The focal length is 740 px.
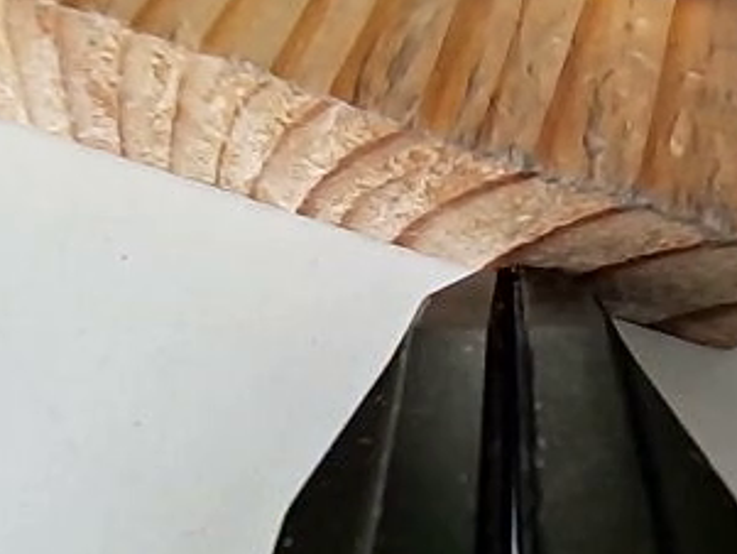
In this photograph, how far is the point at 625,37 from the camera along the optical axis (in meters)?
0.086

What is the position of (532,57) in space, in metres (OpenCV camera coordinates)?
(0.019, -0.026, 0.084)

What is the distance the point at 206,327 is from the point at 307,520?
3.9 cm

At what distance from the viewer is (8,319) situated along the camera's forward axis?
10.2cm

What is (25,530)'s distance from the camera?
9.1 cm

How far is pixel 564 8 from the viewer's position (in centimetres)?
8.7

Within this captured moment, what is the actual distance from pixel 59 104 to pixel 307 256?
4.0 cm

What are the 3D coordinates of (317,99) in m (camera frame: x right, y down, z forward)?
(-0.006, -0.020, 0.085)

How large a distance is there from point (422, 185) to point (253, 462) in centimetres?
3.8

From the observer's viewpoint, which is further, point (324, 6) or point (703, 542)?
point (324, 6)

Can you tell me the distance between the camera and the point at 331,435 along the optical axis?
0.091 metres

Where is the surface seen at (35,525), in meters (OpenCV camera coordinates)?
(-0.036, 0.027, 0.091)

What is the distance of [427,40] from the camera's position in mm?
86

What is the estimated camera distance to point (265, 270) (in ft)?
0.337

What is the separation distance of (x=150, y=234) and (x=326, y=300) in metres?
0.026

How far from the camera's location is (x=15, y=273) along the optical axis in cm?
10.4

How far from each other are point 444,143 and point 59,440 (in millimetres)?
57

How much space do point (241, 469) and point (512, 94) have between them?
0.176ft

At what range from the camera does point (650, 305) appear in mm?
88

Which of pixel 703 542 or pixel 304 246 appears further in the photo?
pixel 304 246
